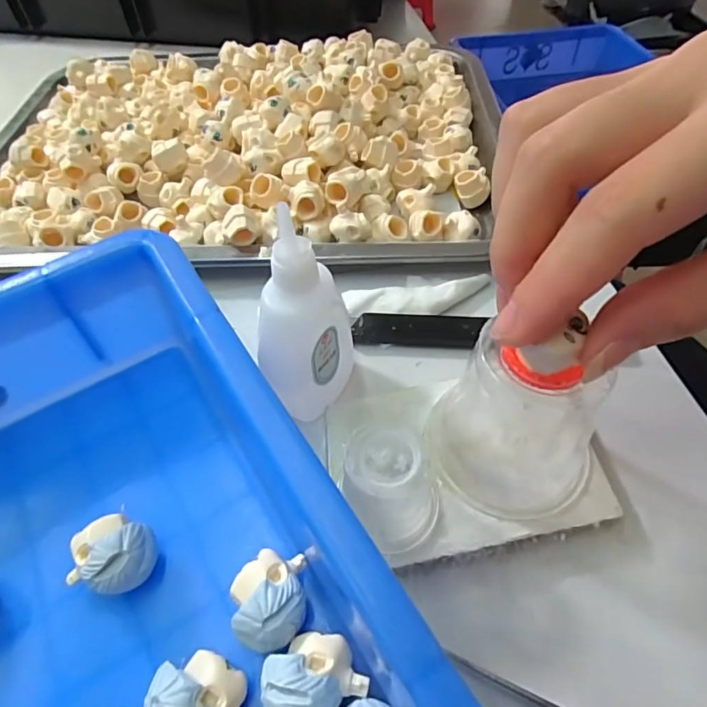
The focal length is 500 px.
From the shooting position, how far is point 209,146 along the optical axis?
12.25 inches

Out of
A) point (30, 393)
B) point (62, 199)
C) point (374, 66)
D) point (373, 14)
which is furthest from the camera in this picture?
point (373, 14)

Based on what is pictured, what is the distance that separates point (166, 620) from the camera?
0.564ft

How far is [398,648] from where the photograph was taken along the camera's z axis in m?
0.116

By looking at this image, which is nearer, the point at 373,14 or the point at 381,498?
the point at 381,498

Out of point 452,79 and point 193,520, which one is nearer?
point 193,520

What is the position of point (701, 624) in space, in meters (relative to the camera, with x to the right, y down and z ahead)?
(0.113, 0.088, 0.175)

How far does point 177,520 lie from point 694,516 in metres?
0.192

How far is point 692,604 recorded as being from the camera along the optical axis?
0.178 m

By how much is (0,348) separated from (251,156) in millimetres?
163

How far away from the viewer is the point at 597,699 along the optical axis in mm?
160

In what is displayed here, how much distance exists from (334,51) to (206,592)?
370 millimetres

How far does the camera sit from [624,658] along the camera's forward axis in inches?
6.62

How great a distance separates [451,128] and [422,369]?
0.187 meters

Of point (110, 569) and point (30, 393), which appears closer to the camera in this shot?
point (110, 569)

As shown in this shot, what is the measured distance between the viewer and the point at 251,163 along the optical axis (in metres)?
0.282

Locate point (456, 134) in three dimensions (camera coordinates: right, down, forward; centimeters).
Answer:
(6.7, -14.5, 32.7)

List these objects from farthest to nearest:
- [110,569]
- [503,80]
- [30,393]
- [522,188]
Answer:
1. [503,80]
2. [30,393]
3. [110,569]
4. [522,188]

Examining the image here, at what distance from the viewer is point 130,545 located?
0.539 feet

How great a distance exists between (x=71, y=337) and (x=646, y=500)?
0.784 feet

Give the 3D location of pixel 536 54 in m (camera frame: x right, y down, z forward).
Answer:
(0.266, -0.439, 0.723)

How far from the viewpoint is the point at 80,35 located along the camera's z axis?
486 mm
